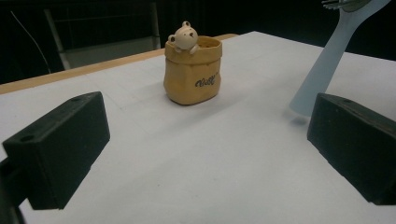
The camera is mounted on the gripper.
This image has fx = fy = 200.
lens-to-brush handle @ (328, 61) distance: 208 millimetres
point (330, 138) observed depth: 79 millimetres
distance the brush handle @ (328, 61) to the pot @ (193, 76): 150 millimetres
the pot @ (193, 76) camera depth: 261 millimetres
viewer distance to point (24, 28): 1231 millimetres
